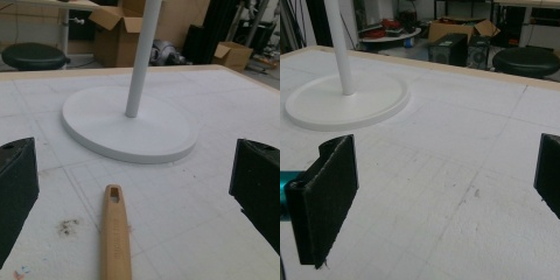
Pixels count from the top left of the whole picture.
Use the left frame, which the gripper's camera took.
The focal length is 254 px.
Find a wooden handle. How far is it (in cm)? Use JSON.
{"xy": [114, 233], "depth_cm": 20.7}
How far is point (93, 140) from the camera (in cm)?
32.3
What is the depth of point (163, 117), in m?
0.41
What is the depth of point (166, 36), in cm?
318.2
